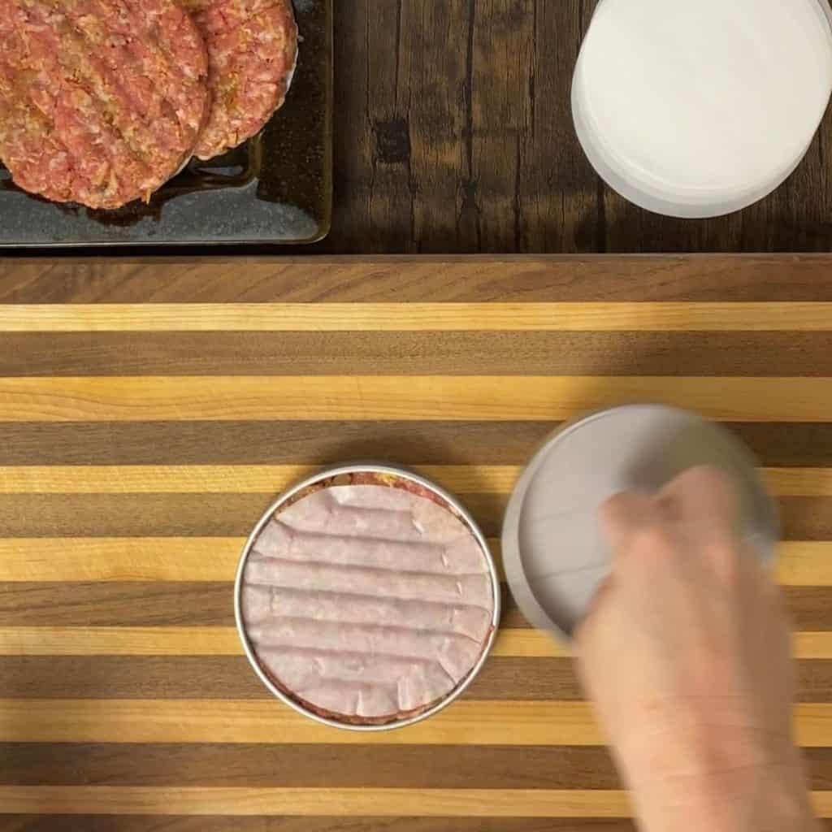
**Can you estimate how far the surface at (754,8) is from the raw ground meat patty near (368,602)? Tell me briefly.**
Roughly 30.3 centimeters.

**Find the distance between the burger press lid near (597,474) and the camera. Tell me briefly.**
62.9 centimeters, roughly.

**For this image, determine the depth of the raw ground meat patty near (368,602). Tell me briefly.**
66.9 centimeters.

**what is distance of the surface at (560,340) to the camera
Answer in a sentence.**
The depth is 68.0 centimeters.

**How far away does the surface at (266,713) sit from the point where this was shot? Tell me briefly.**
Around 68.6 centimeters.

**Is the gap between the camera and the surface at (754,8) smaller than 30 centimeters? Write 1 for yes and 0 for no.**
0

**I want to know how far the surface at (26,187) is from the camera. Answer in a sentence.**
The surface at (26,187) sits about 65.8 centimeters away.

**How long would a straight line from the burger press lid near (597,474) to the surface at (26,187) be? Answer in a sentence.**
My estimate is 27.5 centimeters.

